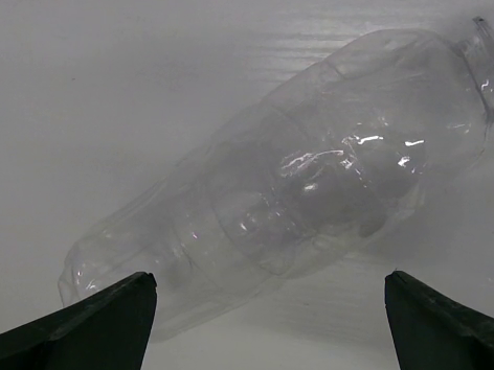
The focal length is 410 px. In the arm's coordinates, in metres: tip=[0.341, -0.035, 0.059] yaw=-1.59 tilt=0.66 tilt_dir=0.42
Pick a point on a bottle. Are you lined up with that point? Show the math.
Bottle: at (316, 171)
Where the gripper would land, going straight down: (301, 242)
Offset right in the image ≈ 0.007 m
Offset up in the image ≈ 0.032 m
Image right, in the arm's axes = (cos(yaw), sin(yaw)) = (cos(-1.59), sin(-1.59)) = (-0.019, -1.000)
Image up, in the arm's axes = (-sin(yaw), cos(yaw)) = (1.000, -0.019)
Move = offset right × image right + offset up × image up = 0.007 × (-0.019, -1.000) + 0.032 × (1.000, -0.019) = (0.032, -0.008) m
Target = tip + move = (0.341, -0.035) + (0.032, -0.008) = (0.373, -0.043) m
Distance to move = √(0.032² + (-0.008)²) = 0.033 m
Lined up (within 0.02 m)? 0.033 ≥ 0.02, so no
